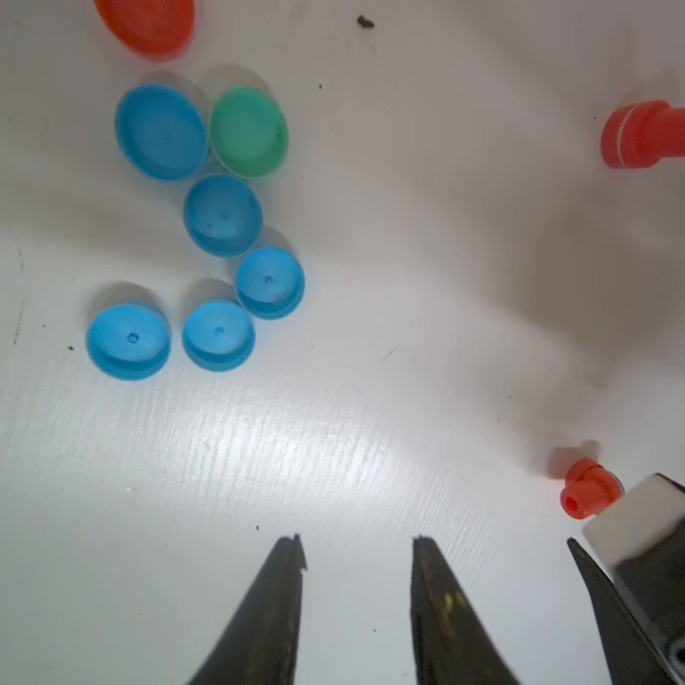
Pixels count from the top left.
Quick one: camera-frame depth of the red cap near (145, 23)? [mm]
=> 113 millimetres
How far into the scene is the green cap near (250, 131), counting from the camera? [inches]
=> 5.1 inches
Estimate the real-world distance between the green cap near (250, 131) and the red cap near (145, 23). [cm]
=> 3.8 centimetres
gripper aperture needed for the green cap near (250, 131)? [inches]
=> 1.0 inches
